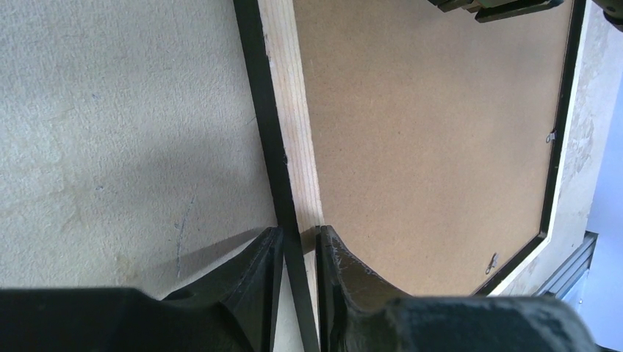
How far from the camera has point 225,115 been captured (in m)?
0.131

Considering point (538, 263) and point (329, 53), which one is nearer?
point (329, 53)

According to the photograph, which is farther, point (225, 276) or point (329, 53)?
point (329, 53)

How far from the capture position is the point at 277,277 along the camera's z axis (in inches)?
4.92

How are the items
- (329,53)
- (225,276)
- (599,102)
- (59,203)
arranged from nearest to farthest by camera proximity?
(225,276) < (59,203) < (329,53) < (599,102)

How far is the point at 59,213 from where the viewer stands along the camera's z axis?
10.5cm

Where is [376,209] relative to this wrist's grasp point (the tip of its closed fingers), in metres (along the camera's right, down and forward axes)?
(0.044, -0.007, 0.041)

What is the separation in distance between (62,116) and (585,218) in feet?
2.304

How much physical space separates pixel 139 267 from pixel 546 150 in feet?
1.246

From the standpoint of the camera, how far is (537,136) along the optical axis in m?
0.307

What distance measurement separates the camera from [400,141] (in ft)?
0.618

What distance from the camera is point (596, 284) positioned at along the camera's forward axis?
0.600 m

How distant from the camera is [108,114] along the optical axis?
0.350 feet

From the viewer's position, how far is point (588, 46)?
356 millimetres

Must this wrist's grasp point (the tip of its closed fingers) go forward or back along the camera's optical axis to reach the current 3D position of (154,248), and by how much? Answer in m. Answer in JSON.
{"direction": "back", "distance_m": 0.022}

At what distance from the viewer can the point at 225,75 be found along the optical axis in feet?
0.416

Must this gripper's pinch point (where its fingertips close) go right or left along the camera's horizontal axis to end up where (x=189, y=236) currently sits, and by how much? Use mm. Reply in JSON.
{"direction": "left", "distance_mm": 46}

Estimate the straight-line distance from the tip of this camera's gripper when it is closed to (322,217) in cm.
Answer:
1.6

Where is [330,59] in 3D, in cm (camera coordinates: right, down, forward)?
(0.7, -5.6, 14.8)

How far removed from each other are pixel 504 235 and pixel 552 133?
119mm

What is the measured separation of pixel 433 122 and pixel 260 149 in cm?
11.9

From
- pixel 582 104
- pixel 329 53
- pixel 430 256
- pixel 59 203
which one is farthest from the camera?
pixel 582 104

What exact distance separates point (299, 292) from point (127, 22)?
142 mm

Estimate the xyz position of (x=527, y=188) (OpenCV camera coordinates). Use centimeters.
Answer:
(21.7, 1.0, 32.1)

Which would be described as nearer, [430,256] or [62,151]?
[62,151]

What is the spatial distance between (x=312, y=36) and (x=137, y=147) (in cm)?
8.6

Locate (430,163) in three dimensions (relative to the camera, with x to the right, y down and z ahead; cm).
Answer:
(7.7, -1.1, 21.1)
